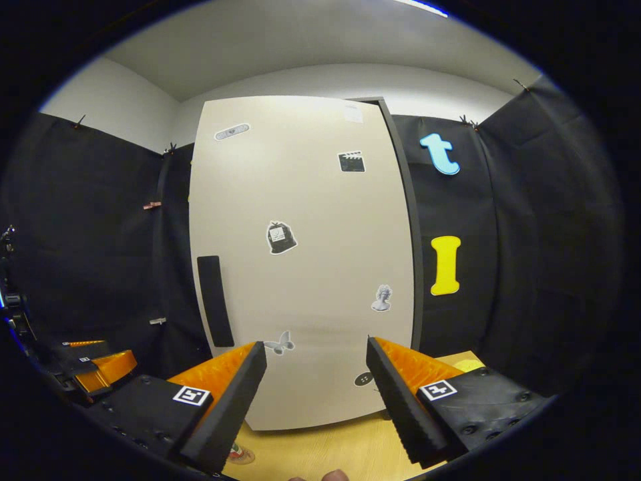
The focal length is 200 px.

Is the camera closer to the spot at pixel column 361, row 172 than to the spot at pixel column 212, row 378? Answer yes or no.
no
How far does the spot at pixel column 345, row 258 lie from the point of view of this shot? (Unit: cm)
27.0cm
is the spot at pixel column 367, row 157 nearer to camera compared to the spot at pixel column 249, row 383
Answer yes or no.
no
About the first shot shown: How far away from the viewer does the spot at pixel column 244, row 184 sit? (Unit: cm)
25.9cm
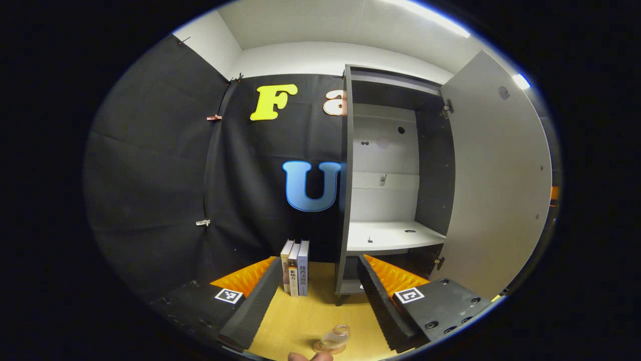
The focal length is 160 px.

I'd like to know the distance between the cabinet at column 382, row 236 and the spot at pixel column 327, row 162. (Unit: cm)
54.8cm
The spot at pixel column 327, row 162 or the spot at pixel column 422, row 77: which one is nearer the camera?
the spot at pixel column 422, row 77
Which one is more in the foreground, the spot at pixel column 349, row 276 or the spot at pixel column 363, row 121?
the spot at pixel column 349, row 276
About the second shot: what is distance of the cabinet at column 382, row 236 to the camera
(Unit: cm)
51.1cm
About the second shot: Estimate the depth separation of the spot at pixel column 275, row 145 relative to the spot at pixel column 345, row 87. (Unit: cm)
47.6cm
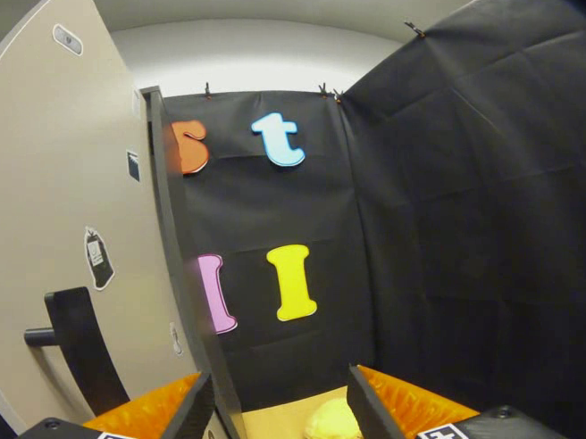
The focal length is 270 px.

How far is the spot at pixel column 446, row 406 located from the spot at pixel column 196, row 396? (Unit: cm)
11.8cm
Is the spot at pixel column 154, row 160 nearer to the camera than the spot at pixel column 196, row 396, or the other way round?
the spot at pixel column 196, row 396
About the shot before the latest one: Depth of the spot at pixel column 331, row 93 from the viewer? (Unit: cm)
92.1cm
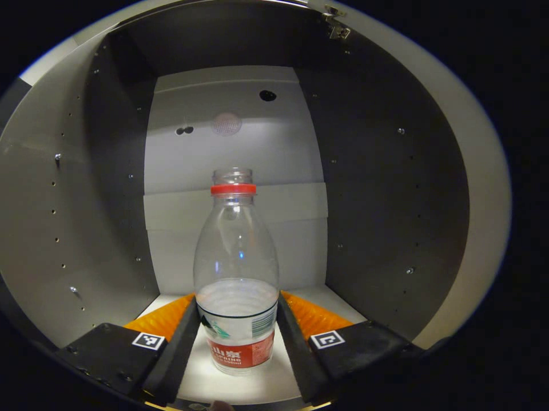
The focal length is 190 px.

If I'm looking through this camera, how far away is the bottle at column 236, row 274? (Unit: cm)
10.2cm
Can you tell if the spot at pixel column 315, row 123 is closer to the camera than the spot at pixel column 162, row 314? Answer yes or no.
no
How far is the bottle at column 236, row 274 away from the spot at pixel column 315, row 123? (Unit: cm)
38.3cm
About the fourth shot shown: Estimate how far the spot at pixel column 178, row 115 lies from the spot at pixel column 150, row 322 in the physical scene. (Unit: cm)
42.2cm
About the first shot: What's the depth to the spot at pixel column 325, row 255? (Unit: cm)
26.8cm
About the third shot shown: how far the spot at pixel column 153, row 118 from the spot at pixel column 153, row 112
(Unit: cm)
1.2cm
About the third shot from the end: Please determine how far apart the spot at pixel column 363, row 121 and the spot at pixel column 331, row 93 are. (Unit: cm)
42.5cm
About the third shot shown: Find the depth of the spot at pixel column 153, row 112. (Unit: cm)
34.8cm
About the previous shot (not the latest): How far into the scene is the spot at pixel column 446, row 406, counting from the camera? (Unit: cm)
7.1cm
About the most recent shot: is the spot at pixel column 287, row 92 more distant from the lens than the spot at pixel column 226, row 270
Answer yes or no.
yes
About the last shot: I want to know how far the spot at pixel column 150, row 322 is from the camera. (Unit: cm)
7.2cm
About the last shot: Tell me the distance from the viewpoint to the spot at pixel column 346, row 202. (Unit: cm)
29.4cm
